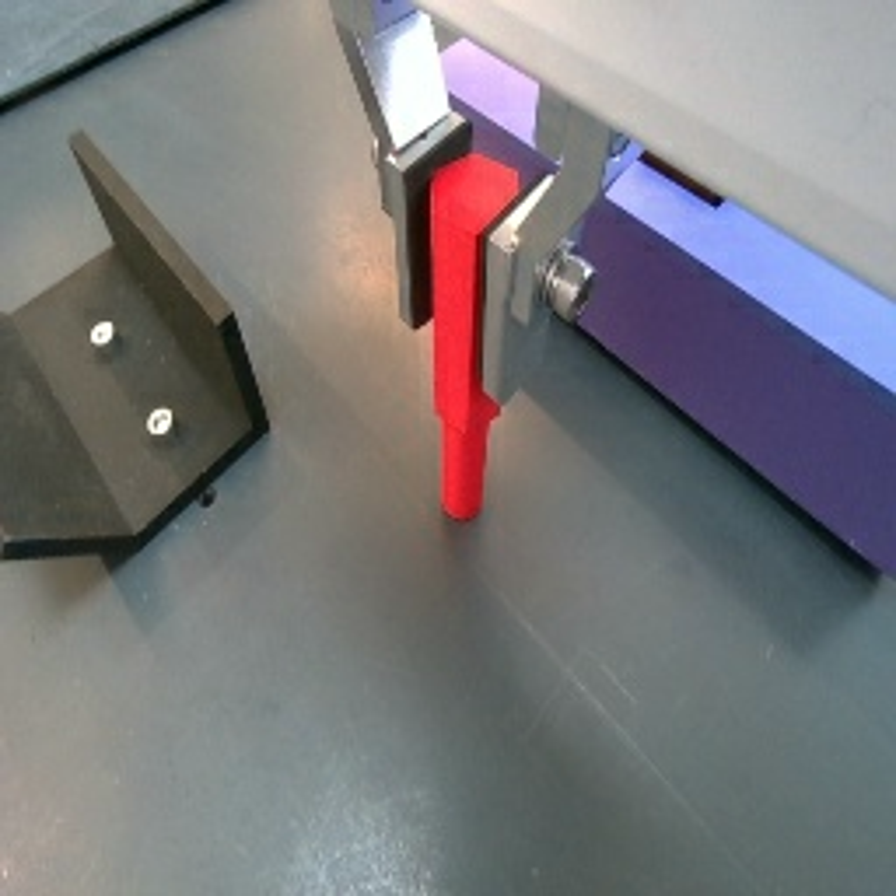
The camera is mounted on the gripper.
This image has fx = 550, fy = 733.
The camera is 174 millimeters above the work surface.
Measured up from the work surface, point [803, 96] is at 144 millimeters.
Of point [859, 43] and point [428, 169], point [859, 43] is higher.
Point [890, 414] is 48 millimeters above the work surface.
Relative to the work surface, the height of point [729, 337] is 39 millimeters.
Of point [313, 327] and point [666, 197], point [666, 197] is higher.
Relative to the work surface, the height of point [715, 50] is 145 millimeters.
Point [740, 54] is 145 millimeters above the work surface.
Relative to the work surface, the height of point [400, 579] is 0 millimeters.
